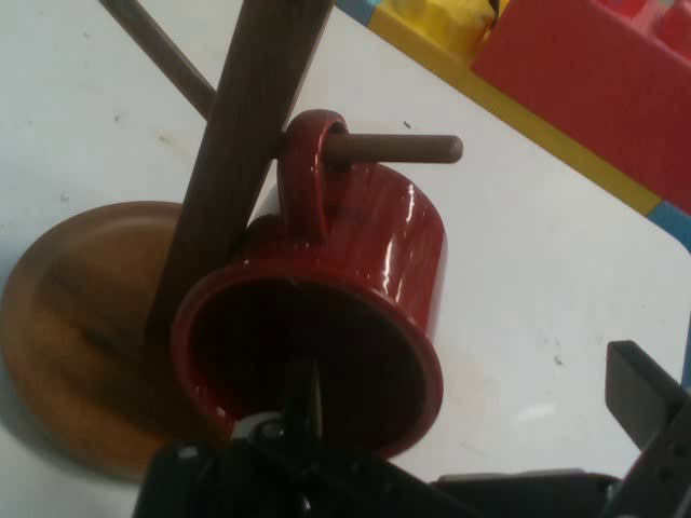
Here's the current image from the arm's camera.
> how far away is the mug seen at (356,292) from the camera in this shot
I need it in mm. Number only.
209
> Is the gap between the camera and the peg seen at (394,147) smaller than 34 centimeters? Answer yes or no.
yes
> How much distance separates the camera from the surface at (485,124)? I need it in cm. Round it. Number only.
58
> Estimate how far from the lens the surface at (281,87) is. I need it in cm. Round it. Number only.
20
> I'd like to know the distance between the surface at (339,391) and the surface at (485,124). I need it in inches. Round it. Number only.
15
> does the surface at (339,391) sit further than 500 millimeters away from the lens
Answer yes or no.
no
